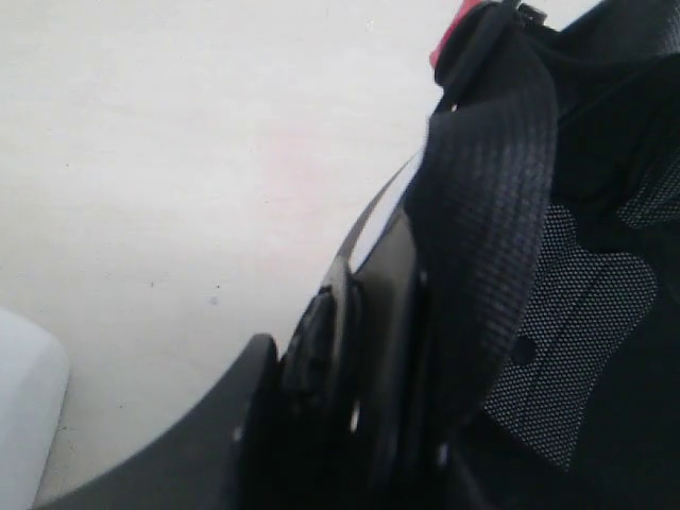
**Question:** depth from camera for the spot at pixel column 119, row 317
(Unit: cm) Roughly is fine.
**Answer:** 27

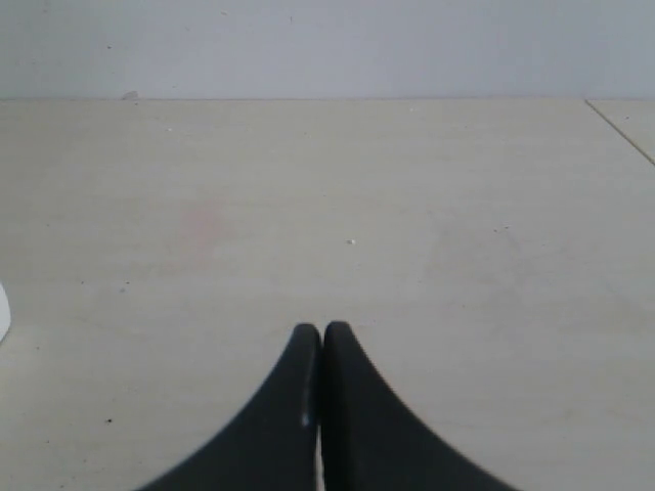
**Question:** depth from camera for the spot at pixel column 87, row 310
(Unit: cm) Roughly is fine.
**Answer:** 36

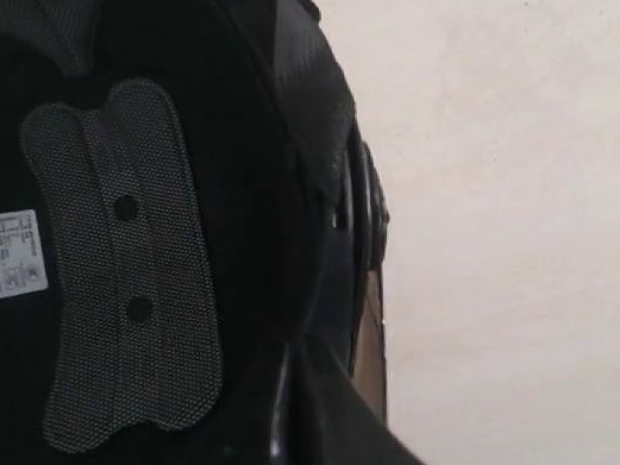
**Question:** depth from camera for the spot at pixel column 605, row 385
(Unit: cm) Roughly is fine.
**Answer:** 26

